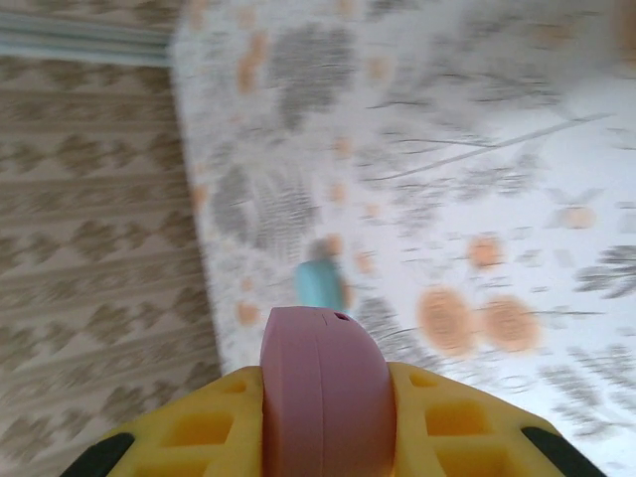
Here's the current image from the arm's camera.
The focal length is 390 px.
(1) Please give distance of the spot at (0, 300) from the pink case near (322, 383). I need it in cm. Roughly is fine.
Solution: 69 cm
(2) Along the viewing direction, how far away is the spot at (220, 260) (cm)? Roughly is fine.
Solution: 58 cm
(3) Tell me how far into the scene the pink case near (322, 383) sits, measured from the camera. I need it in cm. Roughly is fine.
Solution: 8 cm
(4) Give me the direct distance from the spot at (445, 186) to the spot at (29, 342). I need it in cm. Roughly is fine.
Solution: 66 cm
(5) For this image, is the camera closer to the spot at (445, 186) or not, when compared with the spot at (167, 159)? (yes/no)
Solution: yes
(6) Estimate the distance from the camera to the spot at (0, 300). I need it in cm. Roughly is fine.
Solution: 57 cm
(7) Tell me if the spot at (135, 200) is beyond 85 cm from the camera. (yes/no)
Solution: no
